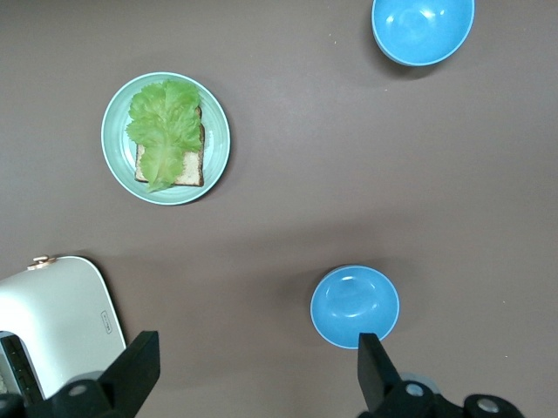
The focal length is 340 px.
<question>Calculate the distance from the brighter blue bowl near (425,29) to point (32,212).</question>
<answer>69.0 cm</answer>
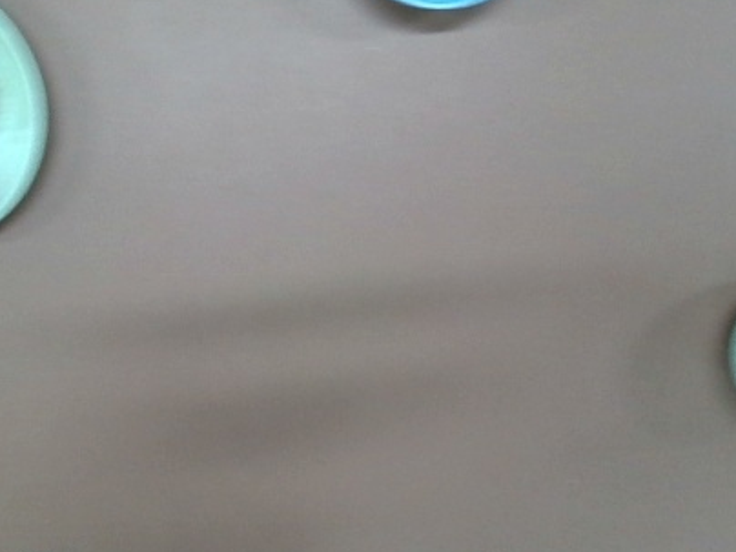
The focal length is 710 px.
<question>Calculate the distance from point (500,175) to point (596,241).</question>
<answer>9.8 cm</answer>
